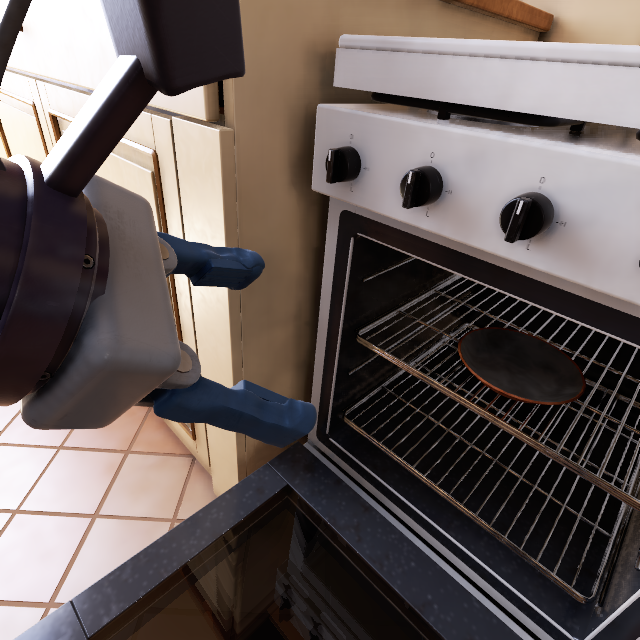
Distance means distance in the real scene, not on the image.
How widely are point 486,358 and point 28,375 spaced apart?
59.0 cm

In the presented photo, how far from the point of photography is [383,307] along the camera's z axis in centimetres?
69.3

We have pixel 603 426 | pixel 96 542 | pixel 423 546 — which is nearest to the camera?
pixel 423 546

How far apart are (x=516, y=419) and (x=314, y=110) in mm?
646

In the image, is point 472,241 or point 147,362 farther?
point 472,241

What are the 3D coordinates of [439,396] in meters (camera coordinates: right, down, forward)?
(0.264, 0.169, 0.877)

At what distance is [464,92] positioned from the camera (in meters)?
0.367

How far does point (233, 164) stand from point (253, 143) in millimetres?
36

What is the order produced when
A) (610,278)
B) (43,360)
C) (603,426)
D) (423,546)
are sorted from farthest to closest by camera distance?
1. (603,426)
2. (423,546)
3. (610,278)
4. (43,360)

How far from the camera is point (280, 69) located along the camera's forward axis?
45.4 cm

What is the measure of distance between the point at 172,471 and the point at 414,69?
94.1cm

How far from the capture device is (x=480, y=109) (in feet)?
1.258

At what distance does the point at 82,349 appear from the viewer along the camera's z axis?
10.0 centimetres

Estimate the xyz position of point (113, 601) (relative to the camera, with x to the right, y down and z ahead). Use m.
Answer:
(-0.263, 0.359, 0.506)

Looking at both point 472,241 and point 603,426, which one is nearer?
point 472,241

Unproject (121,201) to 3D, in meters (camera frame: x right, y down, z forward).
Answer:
(-0.066, -0.040, 0.133)

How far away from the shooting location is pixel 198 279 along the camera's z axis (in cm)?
18.7

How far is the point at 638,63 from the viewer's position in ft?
0.922

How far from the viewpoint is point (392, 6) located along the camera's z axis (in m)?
0.532

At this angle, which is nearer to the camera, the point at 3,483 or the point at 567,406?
the point at 567,406

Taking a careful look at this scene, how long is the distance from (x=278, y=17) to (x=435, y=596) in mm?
747

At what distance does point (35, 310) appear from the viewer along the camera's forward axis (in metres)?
0.090

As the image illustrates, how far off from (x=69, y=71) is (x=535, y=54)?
715 millimetres
